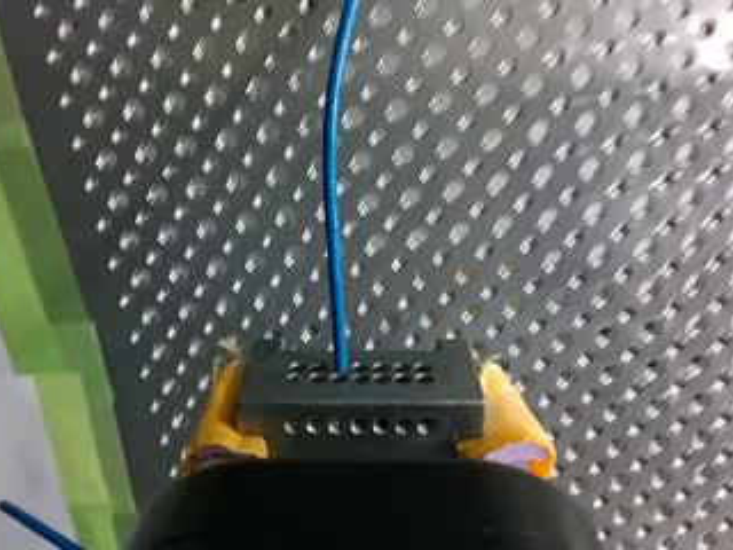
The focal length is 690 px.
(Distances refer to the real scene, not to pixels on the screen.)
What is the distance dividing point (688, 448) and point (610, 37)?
0.197m

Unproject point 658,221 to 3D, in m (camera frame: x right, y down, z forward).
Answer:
(0.130, -0.024, 0.312)

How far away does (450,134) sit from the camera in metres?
0.310

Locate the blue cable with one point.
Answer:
[333,195]

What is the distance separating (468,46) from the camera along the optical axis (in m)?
0.300

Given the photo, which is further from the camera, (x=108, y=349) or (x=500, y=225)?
(x=108, y=349)

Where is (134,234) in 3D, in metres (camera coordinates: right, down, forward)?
(-0.114, -0.020, 0.337)

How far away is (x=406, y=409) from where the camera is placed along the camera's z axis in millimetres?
113

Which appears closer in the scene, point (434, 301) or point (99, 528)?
point (434, 301)

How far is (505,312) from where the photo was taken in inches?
13.01

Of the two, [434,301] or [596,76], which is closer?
[596,76]

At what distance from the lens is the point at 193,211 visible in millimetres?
330

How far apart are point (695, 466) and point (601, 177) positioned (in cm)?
15.3

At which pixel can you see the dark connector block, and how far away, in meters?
(360, 425), 0.115 meters

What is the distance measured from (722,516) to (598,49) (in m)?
0.237

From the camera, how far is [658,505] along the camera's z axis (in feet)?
1.152

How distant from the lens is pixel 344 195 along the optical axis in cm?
32.2

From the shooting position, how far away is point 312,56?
0.308 m

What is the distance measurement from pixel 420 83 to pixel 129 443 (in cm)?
24.1
